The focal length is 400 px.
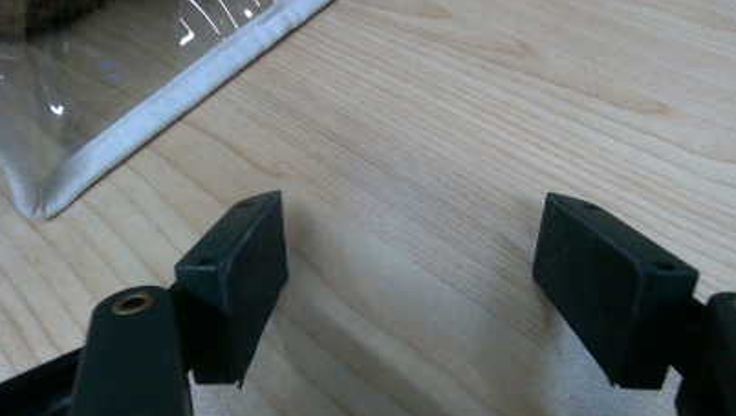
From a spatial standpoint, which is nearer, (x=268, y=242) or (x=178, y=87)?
(x=268, y=242)

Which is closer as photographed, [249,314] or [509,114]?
[249,314]

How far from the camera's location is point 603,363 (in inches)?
2.76

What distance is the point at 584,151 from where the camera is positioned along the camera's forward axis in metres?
0.126

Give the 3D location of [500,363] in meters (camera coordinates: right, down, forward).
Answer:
(0.032, 0.038, 0.096)

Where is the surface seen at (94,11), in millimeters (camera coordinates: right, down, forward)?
(-111, -79, 159)

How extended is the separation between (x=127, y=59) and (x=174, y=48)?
0.056ft

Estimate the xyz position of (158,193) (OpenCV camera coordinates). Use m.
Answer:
(-0.064, -0.004, 0.122)

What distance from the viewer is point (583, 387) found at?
0.093 meters

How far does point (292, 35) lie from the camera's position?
15.5cm

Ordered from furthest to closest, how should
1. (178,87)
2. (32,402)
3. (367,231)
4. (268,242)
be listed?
(178,87) > (367,231) > (268,242) > (32,402)

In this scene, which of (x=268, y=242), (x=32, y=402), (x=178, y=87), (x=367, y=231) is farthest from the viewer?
(x=178, y=87)

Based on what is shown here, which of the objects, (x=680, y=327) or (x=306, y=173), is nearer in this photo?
(x=680, y=327)

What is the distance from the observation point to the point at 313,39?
153 mm

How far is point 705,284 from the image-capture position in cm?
10.4

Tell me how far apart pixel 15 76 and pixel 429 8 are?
0.511 feet

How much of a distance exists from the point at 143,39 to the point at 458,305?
0.149 meters

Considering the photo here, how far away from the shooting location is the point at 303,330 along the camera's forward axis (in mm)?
101

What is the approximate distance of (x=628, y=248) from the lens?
6.6cm

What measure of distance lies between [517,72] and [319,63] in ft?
0.237

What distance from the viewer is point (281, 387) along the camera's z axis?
9.5cm

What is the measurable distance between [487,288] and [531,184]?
3.7 centimetres

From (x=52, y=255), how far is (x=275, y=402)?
0.077 metres
